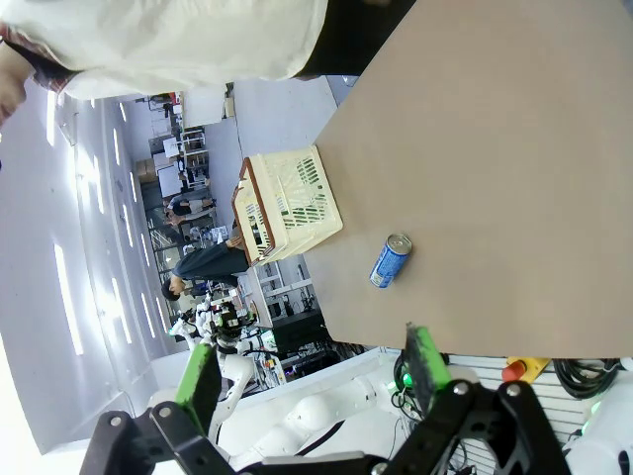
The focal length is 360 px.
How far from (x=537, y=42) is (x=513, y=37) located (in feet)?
0.126

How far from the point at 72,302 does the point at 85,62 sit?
3.281 m

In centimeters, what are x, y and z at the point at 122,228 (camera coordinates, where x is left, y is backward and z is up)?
(293.4, -485.3, 24.4)

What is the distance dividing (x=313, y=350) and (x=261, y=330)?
68.0cm

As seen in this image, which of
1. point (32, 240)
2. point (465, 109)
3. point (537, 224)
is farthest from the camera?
point (32, 240)

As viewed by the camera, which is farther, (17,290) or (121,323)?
(121,323)

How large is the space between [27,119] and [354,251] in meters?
3.420

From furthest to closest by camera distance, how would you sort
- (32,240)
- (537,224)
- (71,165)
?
(71,165)
(32,240)
(537,224)

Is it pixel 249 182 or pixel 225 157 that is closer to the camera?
pixel 249 182

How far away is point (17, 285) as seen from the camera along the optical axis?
1.973 metres

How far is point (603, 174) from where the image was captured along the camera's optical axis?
31.4 centimetres

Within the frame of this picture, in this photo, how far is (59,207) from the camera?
3094 mm

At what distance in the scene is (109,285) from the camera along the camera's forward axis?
4.212 meters

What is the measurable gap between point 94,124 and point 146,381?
13.072ft

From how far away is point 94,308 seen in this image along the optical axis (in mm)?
3538

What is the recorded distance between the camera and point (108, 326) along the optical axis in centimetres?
381.2

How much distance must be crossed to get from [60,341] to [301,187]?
9.324ft

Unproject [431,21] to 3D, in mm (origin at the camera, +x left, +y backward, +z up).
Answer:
(-184, -477, 357)

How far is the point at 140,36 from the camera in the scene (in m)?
0.507

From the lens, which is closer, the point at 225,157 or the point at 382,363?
the point at 382,363

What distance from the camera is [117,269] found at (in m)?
4.622

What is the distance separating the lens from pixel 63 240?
3076 millimetres

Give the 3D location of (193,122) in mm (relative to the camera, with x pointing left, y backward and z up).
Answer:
(1847, -4929, 1820)
